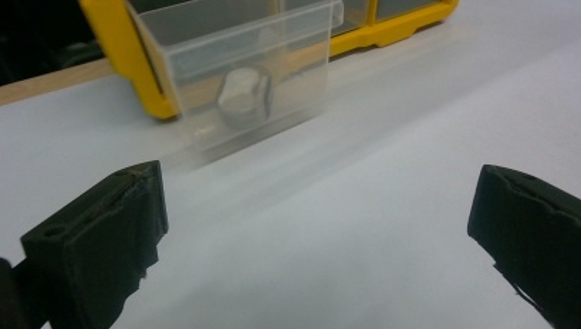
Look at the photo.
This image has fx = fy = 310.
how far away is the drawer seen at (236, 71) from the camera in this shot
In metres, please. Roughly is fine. 0.19 metres
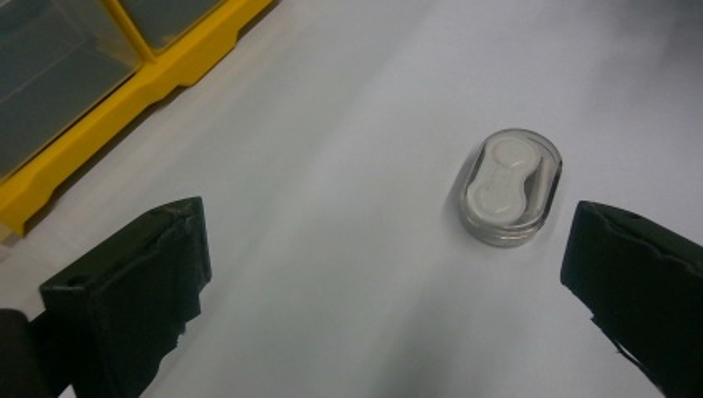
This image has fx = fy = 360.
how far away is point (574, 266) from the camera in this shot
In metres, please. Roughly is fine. 0.08 metres
